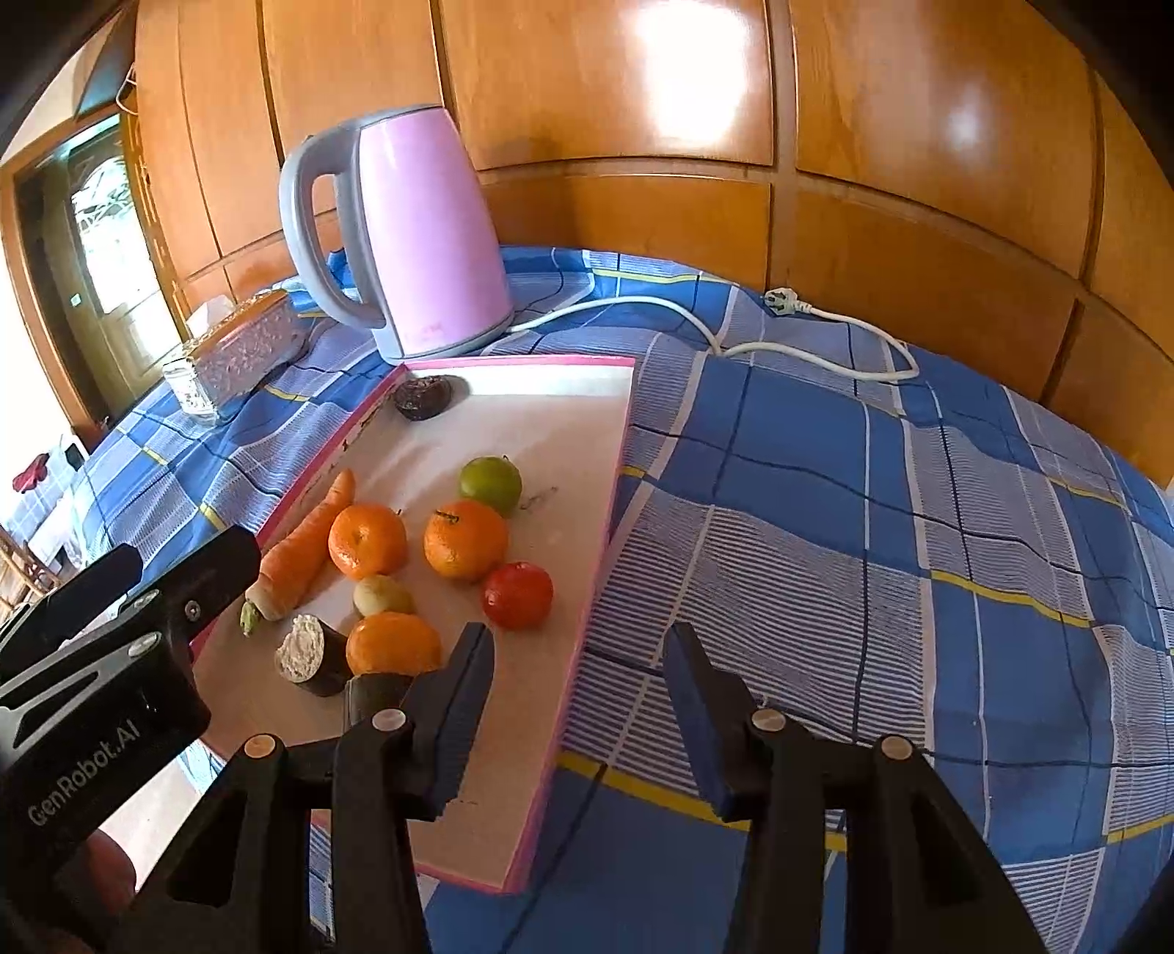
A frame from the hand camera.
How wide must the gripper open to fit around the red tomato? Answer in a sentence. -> Measured across, the red tomato comes to 0.029 meters.
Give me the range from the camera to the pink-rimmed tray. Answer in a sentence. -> The z-distance from the camera to the pink-rimmed tray is 0.303 meters.
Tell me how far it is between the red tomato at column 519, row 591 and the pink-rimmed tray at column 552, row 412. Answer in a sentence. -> The red tomato at column 519, row 591 and the pink-rimmed tray at column 552, row 412 are 0.157 meters apart.
